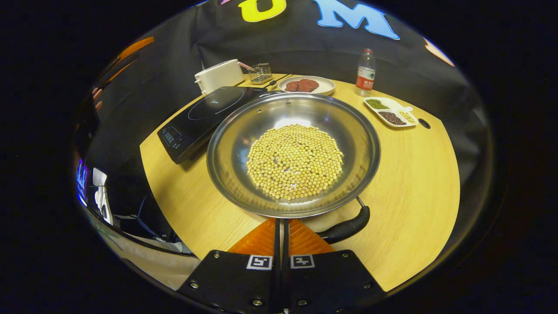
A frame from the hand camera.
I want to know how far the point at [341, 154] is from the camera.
21.6 cm.
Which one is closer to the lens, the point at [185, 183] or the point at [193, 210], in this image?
The point at [193, 210].
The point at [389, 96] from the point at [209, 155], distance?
64.6 cm.
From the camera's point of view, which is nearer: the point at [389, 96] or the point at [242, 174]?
The point at [242, 174].
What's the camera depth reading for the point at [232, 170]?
20.4 cm.
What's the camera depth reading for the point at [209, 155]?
18.5 cm.
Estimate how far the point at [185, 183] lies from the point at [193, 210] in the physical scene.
7.6 cm.
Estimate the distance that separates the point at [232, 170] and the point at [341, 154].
17.6 cm.
